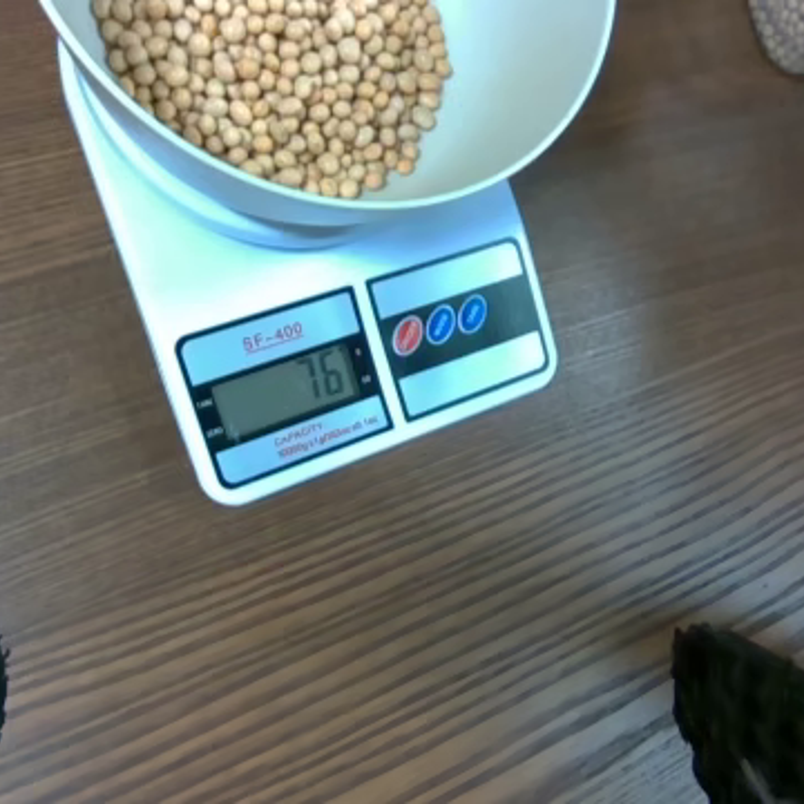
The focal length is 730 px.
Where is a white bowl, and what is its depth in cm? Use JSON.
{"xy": [525, 43], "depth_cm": 23.5}
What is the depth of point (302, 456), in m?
0.261
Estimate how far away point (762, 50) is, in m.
0.363
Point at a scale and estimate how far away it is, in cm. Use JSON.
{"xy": [342, 336], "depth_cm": 26.4}
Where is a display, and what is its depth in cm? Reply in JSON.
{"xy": [298, 387], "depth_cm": 25.9}
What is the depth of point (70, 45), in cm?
16.1
